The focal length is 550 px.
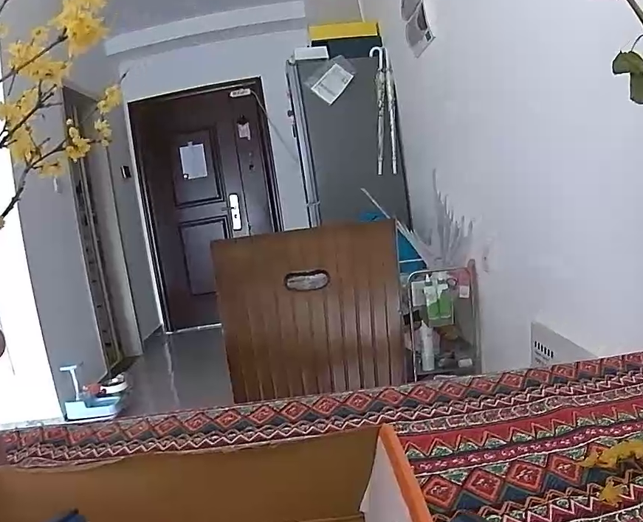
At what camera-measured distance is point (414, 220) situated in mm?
2957

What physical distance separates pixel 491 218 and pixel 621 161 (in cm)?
80.7

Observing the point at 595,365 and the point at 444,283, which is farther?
the point at 444,283

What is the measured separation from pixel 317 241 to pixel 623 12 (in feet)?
2.575

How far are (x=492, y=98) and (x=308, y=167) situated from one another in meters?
1.573

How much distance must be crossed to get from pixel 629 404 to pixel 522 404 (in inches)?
4.57

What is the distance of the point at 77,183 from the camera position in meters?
3.403

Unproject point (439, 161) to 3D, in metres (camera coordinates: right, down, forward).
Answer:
(0.501, -0.435, 2.292)

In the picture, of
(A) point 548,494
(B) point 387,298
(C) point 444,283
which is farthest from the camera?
(C) point 444,283

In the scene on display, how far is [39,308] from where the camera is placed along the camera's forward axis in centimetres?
255.0

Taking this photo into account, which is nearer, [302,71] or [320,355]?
[320,355]

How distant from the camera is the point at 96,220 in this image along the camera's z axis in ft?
12.044

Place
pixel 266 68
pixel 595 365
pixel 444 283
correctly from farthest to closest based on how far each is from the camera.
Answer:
pixel 266 68, pixel 444 283, pixel 595 365

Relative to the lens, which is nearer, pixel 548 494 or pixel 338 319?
pixel 548 494

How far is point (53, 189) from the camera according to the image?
9.705 ft

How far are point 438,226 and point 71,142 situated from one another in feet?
6.598

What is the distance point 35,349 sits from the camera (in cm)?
252.3

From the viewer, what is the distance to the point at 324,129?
2994 mm

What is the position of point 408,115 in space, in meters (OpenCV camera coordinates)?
(0.449, -0.761, 2.746)

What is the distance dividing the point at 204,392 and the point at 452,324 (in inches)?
63.76

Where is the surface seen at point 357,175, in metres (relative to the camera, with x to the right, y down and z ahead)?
(0.202, -0.476, 3.027)

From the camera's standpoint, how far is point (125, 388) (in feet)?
9.845

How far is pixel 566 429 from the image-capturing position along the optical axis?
44.2cm
